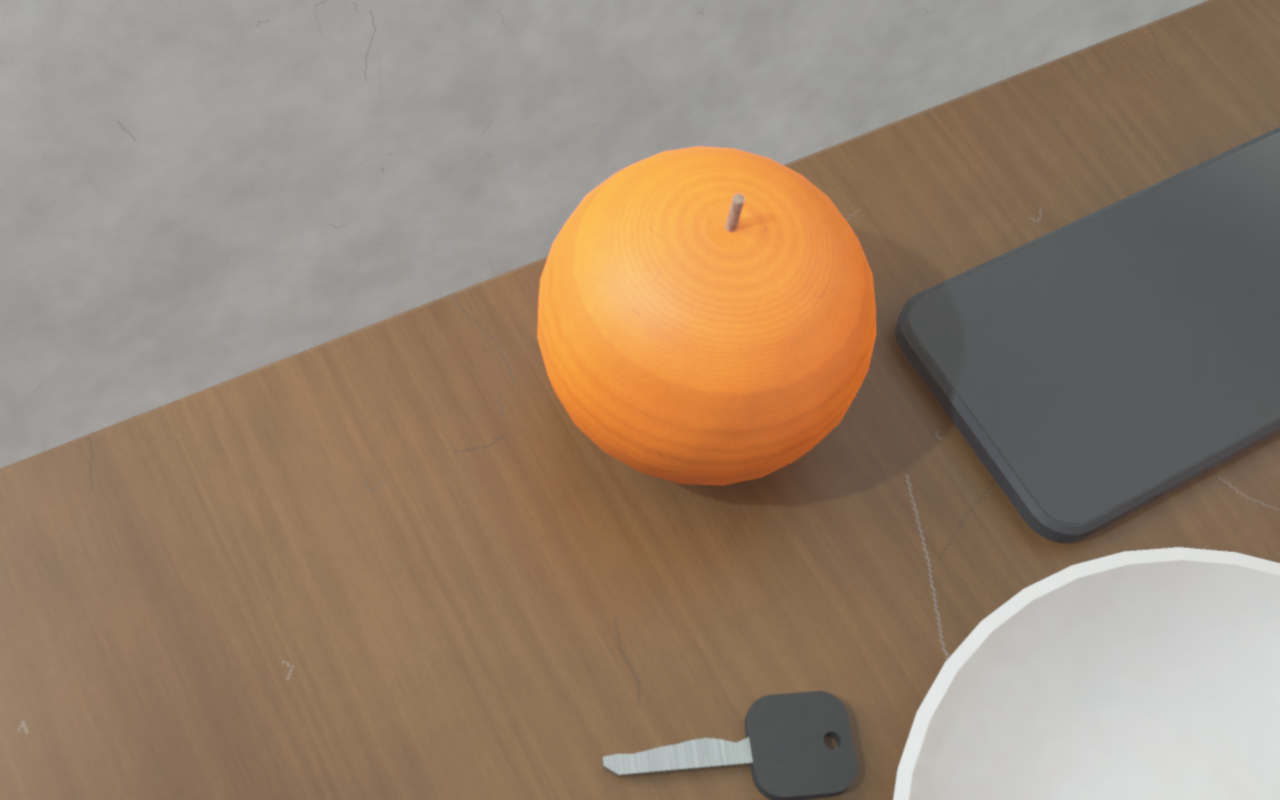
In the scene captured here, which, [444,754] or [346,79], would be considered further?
[346,79]

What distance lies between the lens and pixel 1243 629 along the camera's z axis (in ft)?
1.173

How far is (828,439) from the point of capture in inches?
15.38

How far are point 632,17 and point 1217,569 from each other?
478 mm

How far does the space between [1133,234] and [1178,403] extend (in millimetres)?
51

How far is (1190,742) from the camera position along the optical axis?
35.9cm

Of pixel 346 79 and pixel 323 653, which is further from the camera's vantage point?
pixel 346 79

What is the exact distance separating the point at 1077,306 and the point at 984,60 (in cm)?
60.1

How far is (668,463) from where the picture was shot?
34.5cm

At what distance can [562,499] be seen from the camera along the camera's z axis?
1.230 feet

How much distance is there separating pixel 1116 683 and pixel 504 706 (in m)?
0.137

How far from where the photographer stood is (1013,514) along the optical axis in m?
0.386

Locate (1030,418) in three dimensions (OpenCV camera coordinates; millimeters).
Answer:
(96, 5, 390)

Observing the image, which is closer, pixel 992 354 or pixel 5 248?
pixel 992 354

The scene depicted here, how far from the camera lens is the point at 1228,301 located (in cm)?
41.4

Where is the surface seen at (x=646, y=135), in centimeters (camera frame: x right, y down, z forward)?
(0.3, -14.1, 85.0)

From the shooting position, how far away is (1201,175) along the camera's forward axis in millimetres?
434
